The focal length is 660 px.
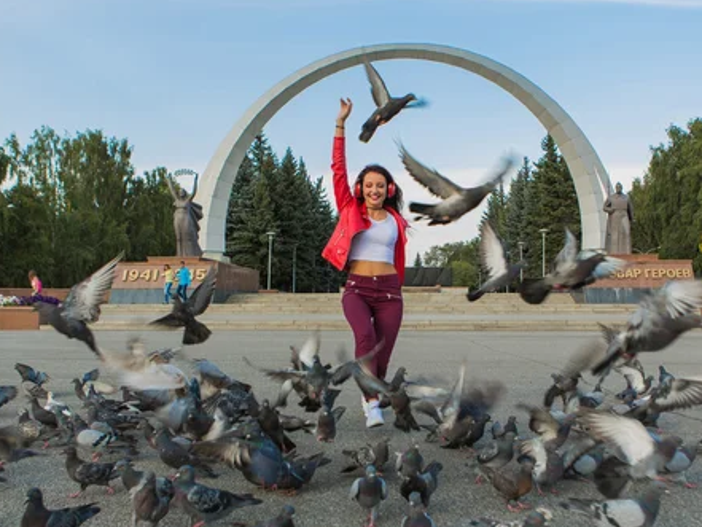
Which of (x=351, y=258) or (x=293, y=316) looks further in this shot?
(x=293, y=316)

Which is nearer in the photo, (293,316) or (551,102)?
(293,316)

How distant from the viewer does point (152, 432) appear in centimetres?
381

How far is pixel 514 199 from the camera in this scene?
74839 millimetres

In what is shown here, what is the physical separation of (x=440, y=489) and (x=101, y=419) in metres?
2.15

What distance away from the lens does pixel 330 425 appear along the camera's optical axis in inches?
153

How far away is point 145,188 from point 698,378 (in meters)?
56.0

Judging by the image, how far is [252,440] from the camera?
310cm

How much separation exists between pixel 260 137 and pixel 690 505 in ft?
209

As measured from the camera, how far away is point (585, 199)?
34.9 meters

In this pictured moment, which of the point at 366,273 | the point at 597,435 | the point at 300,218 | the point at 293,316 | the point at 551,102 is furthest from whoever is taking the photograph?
the point at 300,218

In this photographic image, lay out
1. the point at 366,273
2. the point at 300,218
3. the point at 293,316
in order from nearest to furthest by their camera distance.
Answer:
the point at 366,273 < the point at 293,316 < the point at 300,218

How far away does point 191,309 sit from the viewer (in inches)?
136

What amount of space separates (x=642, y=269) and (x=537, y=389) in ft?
86.1

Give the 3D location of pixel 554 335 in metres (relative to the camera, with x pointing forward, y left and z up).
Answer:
(15.77, -4.95, -1.74)

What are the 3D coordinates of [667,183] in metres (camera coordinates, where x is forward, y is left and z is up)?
(47.26, -23.08, 5.80)

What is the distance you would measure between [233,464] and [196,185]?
3403cm

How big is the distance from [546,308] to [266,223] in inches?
1325

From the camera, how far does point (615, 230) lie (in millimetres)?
31023

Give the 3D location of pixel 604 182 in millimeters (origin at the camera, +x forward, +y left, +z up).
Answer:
(34421, -13375, 4287)

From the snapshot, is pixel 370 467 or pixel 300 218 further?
pixel 300 218

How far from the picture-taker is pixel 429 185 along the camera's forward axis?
4.38m

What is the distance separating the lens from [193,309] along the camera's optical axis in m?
3.48
